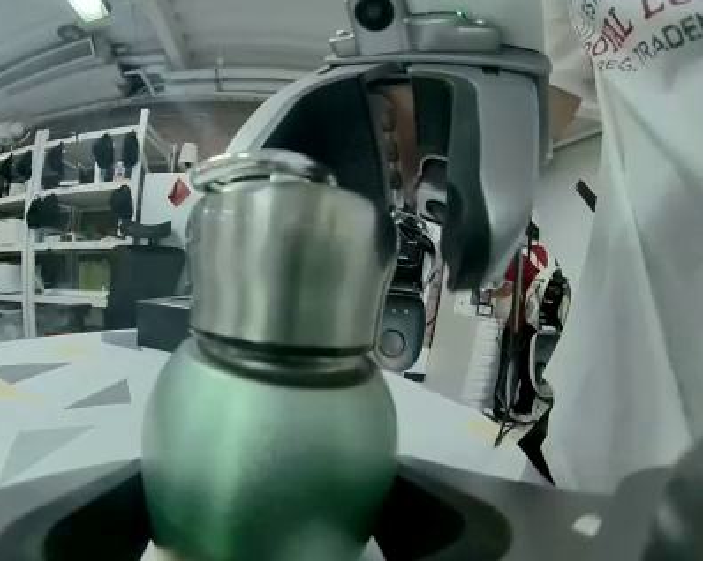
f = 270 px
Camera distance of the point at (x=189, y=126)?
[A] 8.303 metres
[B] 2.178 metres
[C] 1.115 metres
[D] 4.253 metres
B
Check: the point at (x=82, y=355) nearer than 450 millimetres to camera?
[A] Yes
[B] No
A
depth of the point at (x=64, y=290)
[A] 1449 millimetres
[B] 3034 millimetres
A
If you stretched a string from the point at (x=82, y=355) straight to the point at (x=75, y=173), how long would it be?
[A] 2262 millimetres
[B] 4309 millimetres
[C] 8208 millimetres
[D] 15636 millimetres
A
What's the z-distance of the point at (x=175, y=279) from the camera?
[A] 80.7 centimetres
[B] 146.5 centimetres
B
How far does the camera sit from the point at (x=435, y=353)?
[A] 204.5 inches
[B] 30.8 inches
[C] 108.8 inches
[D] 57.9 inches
C
